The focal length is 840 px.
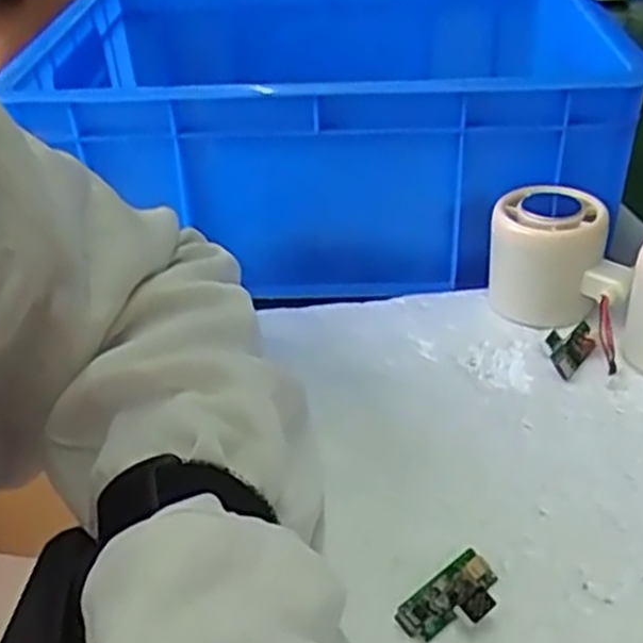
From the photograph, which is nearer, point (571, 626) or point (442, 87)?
point (571, 626)

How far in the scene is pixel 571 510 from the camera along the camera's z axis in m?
0.316

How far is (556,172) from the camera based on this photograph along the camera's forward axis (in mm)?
436

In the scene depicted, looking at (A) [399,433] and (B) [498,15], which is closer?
(A) [399,433]

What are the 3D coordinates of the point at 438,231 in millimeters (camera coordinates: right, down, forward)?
(66, -51, 478)

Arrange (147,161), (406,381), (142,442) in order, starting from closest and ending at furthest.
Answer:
(142,442)
(406,381)
(147,161)

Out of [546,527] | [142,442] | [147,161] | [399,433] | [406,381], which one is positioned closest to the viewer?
[142,442]

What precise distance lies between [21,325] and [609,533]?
0.222m

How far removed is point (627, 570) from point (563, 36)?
0.354 metres

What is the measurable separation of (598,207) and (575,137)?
4.2 cm

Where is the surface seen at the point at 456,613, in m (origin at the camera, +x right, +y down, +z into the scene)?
(0.044, 0.096, 0.271)

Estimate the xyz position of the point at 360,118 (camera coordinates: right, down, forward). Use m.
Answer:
(0.020, -0.102, 0.432)

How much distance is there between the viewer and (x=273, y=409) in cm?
28.3

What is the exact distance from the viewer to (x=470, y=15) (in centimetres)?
58.2

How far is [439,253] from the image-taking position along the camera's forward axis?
485 mm

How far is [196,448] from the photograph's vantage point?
256 millimetres

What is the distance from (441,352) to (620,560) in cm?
14.8

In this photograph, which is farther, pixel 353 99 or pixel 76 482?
pixel 353 99

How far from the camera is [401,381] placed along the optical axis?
1.305ft

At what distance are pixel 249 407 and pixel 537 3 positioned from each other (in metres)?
0.411

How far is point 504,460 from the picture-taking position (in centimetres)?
34.6

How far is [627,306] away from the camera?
1.346ft

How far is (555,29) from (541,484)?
0.327 m
